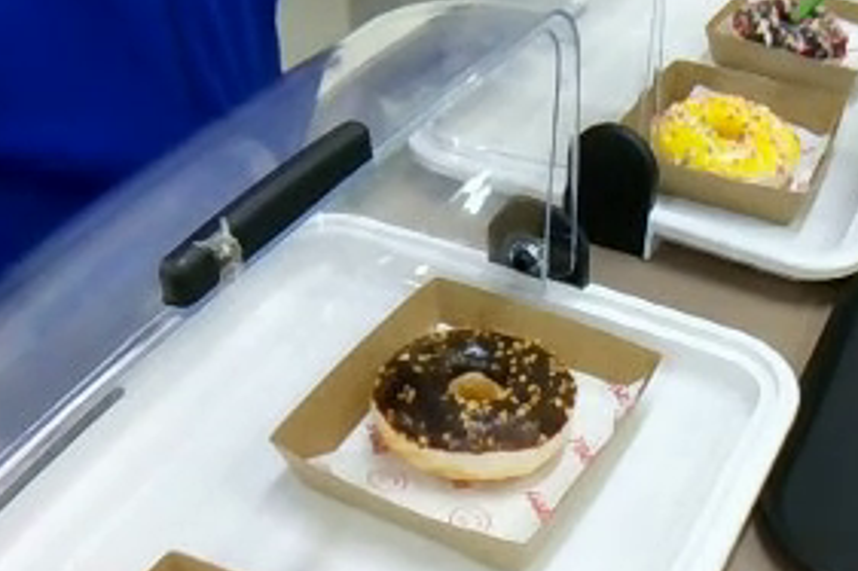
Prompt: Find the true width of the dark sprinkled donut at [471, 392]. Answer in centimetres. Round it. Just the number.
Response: 9

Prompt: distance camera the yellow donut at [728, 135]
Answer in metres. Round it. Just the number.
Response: 0.68

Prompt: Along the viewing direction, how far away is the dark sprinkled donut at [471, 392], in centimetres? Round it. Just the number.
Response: 50

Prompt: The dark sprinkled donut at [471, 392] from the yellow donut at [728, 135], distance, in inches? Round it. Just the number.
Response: 11

